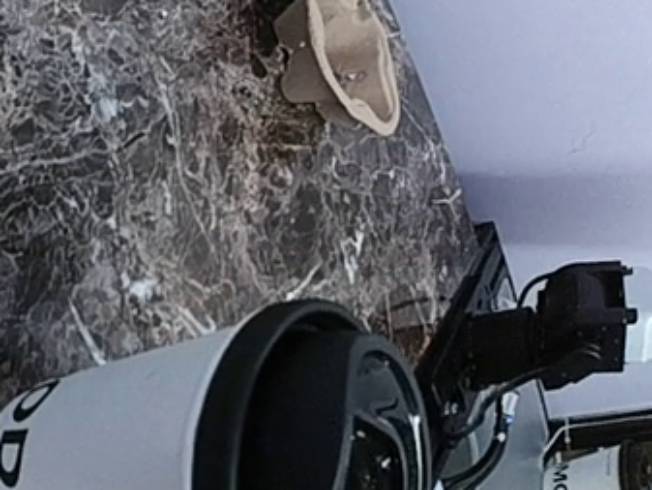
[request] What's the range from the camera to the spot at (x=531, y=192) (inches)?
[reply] The depth is 28.4 inches.
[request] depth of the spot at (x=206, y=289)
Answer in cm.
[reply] Somewhere near 30.5 centimetres.
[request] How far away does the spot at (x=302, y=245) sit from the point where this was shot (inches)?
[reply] Estimated at 15.3 inches.
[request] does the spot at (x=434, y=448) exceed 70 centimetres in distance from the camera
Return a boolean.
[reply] False
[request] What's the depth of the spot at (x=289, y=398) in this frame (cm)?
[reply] Estimated at 13.4 centimetres.
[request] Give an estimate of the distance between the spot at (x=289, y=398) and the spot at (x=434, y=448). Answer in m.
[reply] My estimate is 0.392 metres.
